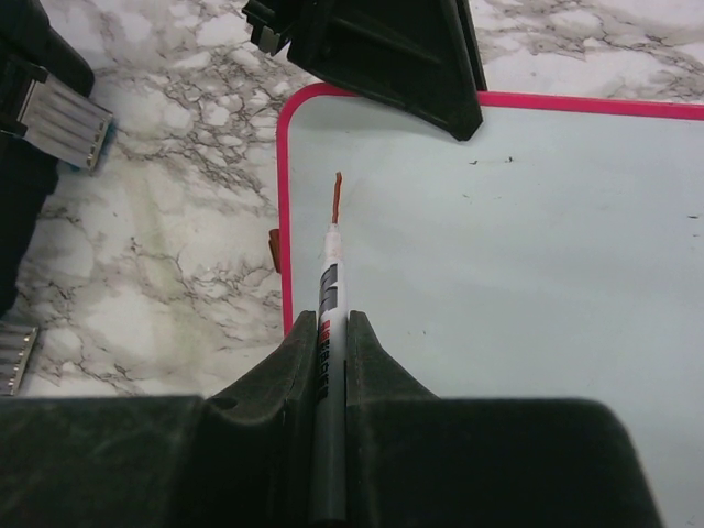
Give the 3D distance separating the spot at pixel 185,370 and the marker near 328,275. Answer in millimeters. No need to be exact. Answer: Approx. 280mm.
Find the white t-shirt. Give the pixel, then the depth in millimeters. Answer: I can't see the white t-shirt here.
